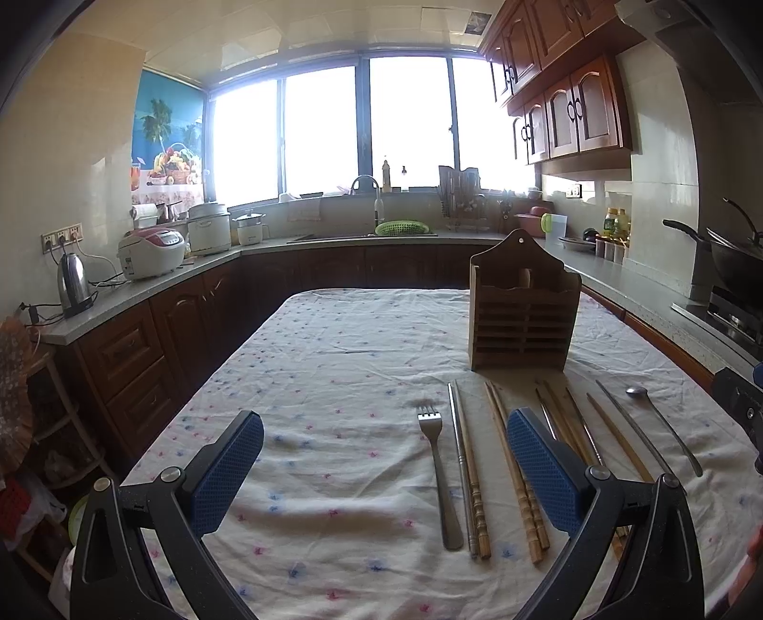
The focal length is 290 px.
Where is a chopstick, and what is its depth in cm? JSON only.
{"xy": [483, 539], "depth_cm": 16.1}
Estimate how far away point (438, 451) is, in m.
0.257
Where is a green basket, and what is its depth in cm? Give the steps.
Location: (390, 229)
Endpoints: (375, 229), (428, 226)
Apparent size = √((428 − 375)² + (229 − 226)²) = 53 px
Actual size ≈ 28.8 cm
Distance = focal length × actual size / apparent size = 290 × 28.8 / 53 = 157.6 cm
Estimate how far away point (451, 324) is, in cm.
53.1
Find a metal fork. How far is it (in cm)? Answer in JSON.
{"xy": [430, 420], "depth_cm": 28.0}
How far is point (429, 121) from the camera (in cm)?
175.9
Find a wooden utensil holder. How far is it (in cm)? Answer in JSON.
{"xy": [523, 300], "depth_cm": 33.9}
